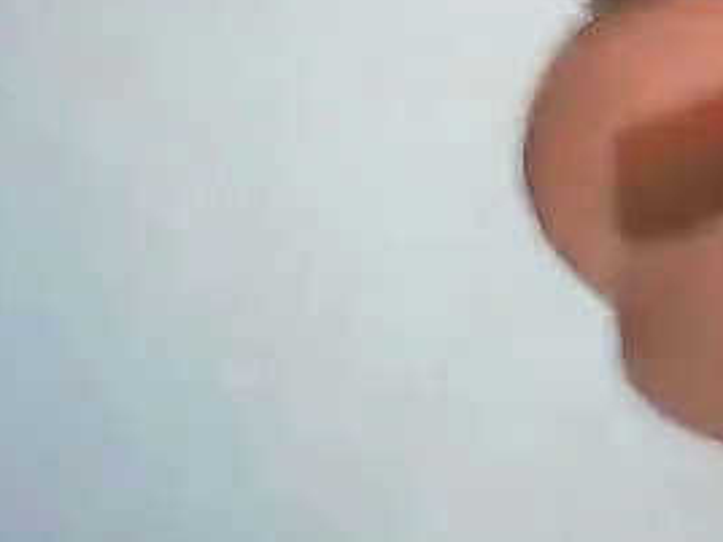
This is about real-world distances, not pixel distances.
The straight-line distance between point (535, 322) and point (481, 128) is 3 cm.
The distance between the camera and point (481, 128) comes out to 15 cm.
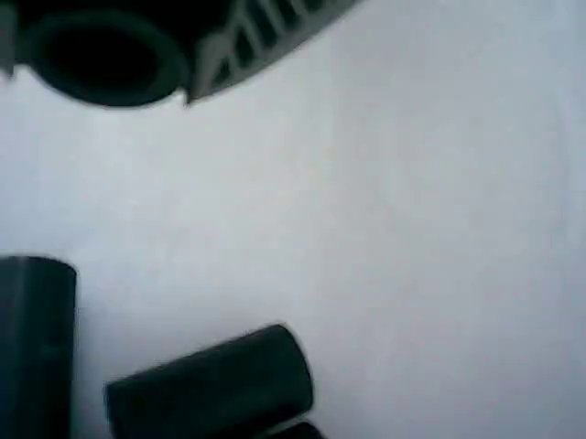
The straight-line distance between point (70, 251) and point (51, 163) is 5 cm.
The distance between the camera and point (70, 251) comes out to 22 cm.
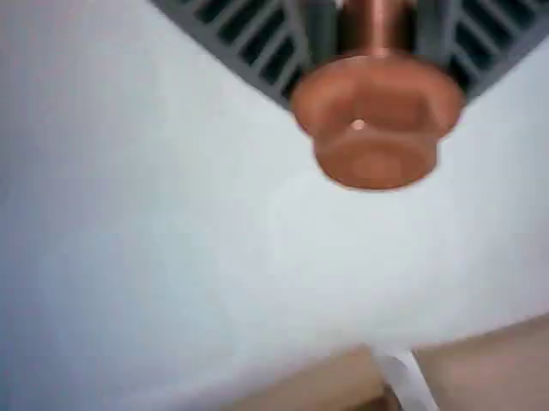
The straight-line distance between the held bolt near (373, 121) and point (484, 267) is 22 cm.
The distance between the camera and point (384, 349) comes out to 26 cm.
